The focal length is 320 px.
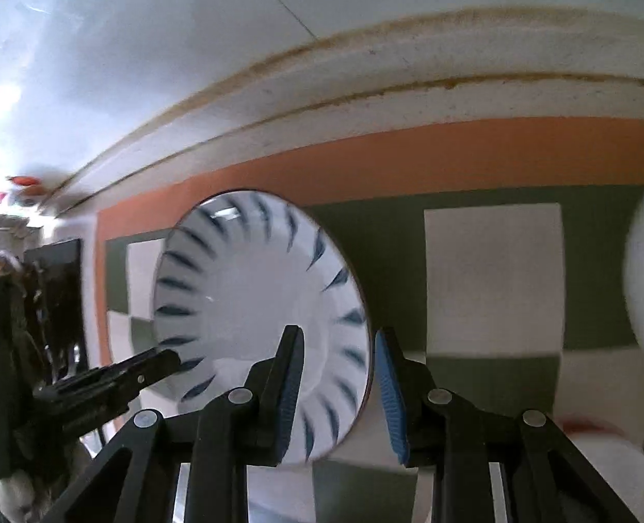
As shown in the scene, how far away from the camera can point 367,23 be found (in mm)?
119

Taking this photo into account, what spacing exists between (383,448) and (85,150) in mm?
365

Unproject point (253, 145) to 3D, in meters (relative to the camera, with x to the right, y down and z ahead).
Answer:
(-0.049, -0.082, 0.214)

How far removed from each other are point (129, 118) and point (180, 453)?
0.241m

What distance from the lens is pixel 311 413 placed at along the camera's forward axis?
179 millimetres

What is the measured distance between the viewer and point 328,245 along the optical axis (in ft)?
0.537

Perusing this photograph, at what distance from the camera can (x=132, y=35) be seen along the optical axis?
4.25 inches

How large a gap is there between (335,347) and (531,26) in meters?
0.198

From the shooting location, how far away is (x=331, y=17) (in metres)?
0.115

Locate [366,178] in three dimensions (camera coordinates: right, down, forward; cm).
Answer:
(2.5, -4.7, 17.5)

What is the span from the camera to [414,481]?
0.513ft

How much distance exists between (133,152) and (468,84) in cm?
28.3

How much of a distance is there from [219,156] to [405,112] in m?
0.145

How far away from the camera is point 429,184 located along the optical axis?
158 mm

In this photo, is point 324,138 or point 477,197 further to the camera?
point 324,138

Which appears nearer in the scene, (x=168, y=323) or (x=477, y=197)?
(x=477, y=197)

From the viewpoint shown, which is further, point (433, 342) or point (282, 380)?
point (433, 342)

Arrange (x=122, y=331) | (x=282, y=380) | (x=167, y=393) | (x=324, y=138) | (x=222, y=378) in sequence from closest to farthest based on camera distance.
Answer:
1. (x=282, y=380)
2. (x=324, y=138)
3. (x=222, y=378)
4. (x=167, y=393)
5. (x=122, y=331)

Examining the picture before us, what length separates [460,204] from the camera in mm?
150

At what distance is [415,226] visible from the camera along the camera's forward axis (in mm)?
162

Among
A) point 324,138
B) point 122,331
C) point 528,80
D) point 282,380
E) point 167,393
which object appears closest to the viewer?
point 282,380

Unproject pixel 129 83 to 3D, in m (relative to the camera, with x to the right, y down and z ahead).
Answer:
(-0.124, -0.111, 0.152)

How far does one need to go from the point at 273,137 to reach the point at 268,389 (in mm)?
172
